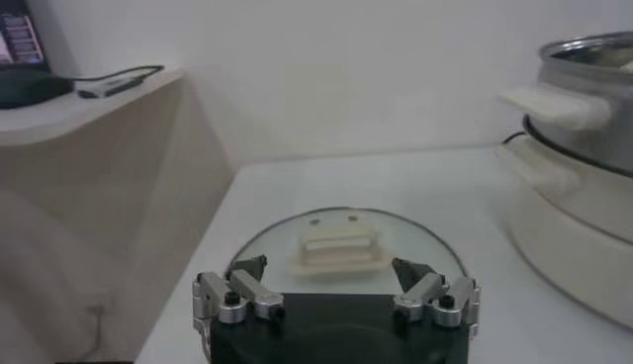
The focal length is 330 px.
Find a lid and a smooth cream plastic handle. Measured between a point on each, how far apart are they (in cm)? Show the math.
Lid: at (330, 248), depth ≈ 36.3 cm
Smooth cream plastic handle: at (575, 110), depth ≈ 24.7 cm
Difference in the image plane ≈ 22.4 cm
Depth difference = 36.3 − 24.7 = 11.6 cm
Total distance = √(difference in the image plane² + depth difference²) = √(22.4² + 11.6²) = 25.2 cm
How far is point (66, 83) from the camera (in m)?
0.458
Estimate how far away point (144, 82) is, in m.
0.473
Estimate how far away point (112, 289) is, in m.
0.913
